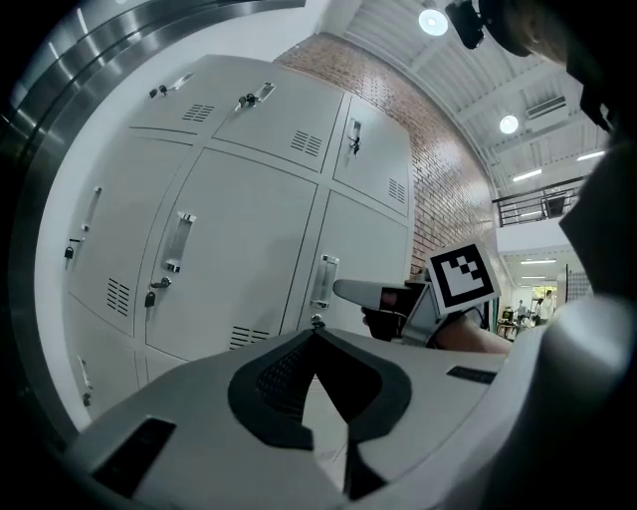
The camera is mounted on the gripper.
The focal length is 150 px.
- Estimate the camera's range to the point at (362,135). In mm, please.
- Somewhere near 379mm.
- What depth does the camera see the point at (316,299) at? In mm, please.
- Close to 288mm.
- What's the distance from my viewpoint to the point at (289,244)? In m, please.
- Its depth is about 0.28m.
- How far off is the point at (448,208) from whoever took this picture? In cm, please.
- It's 131cm away.
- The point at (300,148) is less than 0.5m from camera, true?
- Yes
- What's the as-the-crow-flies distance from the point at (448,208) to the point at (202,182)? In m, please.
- They're about 2.02m apart.
